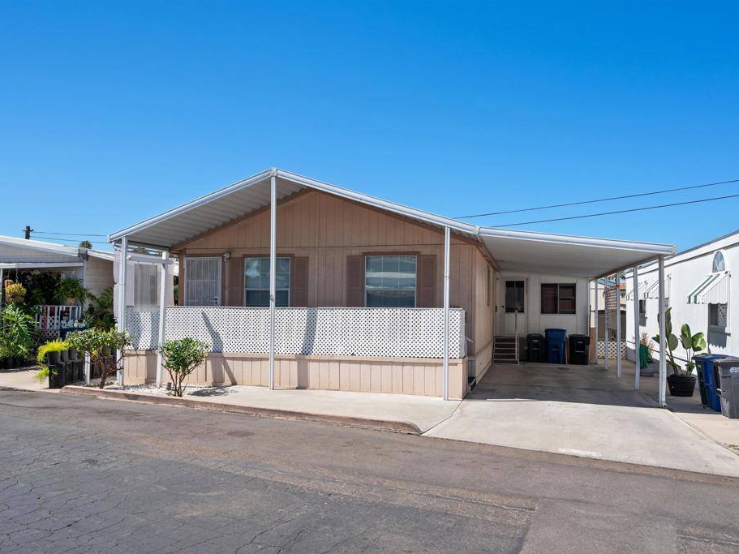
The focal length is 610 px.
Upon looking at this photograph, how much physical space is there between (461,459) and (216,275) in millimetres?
9272

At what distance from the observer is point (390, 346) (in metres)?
11.7

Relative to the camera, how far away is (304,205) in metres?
14.2

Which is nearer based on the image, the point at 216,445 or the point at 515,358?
the point at 216,445

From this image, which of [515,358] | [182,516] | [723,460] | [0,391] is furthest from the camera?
[515,358]

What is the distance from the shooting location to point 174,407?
34.5ft

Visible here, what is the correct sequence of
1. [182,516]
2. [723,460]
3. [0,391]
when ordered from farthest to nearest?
[0,391] > [723,460] > [182,516]

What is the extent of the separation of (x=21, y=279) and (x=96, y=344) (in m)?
7.72

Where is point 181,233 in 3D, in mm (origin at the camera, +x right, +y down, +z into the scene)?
(-4440, -1033, 14326)

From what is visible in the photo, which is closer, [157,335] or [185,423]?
[185,423]

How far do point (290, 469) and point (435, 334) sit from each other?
547 cm

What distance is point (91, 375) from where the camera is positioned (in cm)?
1349

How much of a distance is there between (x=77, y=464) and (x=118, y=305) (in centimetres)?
724

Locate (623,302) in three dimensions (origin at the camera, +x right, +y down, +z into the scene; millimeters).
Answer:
(13142, 1344, 31833)

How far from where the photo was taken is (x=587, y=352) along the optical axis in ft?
64.5

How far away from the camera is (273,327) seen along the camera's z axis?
12040 mm

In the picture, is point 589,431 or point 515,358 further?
point 515,358

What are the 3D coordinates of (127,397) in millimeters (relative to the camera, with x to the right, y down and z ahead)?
(-4527, 2263, 11356)

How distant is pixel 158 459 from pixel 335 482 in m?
2.14

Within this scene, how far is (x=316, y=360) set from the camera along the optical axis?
12.1 meters

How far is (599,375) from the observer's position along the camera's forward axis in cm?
1635

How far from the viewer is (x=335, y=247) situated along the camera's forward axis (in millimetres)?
13887

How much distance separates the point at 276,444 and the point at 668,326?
11.9m
